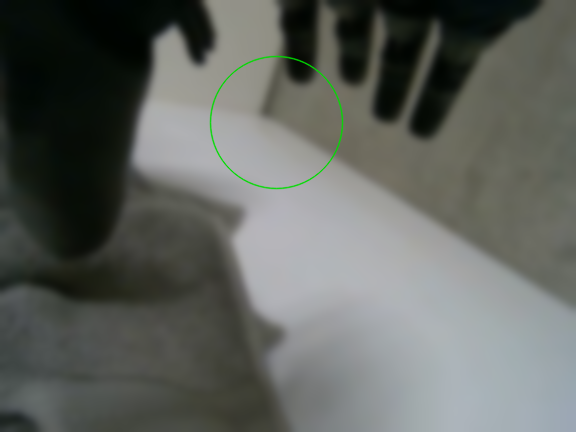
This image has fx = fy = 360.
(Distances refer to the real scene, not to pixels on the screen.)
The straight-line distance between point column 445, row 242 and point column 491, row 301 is 15.1 centimeters.
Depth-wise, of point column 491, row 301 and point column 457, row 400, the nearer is point column 457, row 400.
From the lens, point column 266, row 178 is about 60.1 centimeters away.
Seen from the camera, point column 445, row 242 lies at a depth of 61.2 centimeters.
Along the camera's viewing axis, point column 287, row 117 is 97.3 centimeters out.
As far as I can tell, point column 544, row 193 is 56.9 centimeters from the camera.
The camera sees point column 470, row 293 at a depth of 47.3 centimeters.
